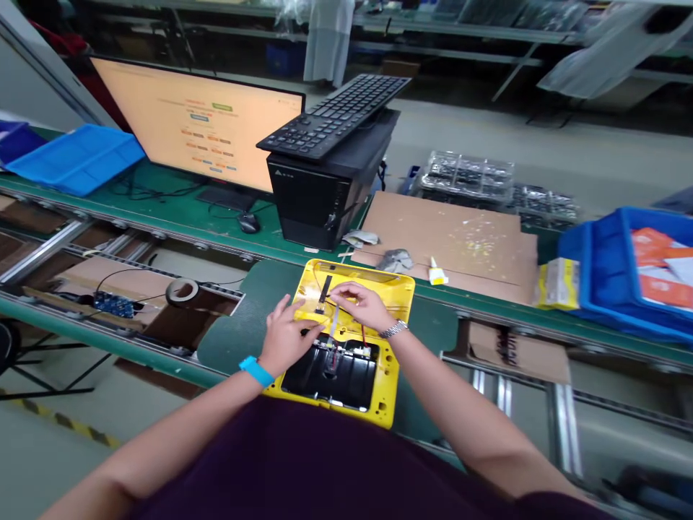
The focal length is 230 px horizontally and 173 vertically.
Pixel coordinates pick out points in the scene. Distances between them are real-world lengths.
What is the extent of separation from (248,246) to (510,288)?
79.0cm

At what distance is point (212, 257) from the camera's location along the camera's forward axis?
1516 millimetres

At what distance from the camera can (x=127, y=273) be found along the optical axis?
0.892m

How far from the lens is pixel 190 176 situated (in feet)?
2.503

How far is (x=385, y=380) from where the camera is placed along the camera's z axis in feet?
1.414

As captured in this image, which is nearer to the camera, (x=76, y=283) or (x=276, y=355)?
(x=276, y=355)

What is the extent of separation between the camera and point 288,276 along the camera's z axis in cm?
65.0

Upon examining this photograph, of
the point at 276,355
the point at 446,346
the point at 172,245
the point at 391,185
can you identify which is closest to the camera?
the point at 276,355

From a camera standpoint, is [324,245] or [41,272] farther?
[41,272]

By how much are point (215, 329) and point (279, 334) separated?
28.4cm

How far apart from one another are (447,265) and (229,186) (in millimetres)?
823

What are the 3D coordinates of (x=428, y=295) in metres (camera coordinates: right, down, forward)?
(0.225, 0.132, 0.692)

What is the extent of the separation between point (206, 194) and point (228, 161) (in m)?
0.240

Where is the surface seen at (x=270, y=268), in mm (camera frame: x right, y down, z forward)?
(-233, 32, 659)

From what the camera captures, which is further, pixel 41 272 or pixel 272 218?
pixel 41 272

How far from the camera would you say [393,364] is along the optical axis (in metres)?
0.447

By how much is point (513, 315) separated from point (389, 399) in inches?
19.92

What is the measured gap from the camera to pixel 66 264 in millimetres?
941

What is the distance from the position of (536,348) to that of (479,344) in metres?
0.536

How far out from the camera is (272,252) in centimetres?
67.7

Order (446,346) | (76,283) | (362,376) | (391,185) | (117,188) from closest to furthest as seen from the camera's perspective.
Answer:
(362,376)
(446,346)
(117,188)
(76,283)
(391,185)

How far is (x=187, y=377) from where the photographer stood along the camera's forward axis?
460 mm

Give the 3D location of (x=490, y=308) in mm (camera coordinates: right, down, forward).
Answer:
(395, 183, 713)
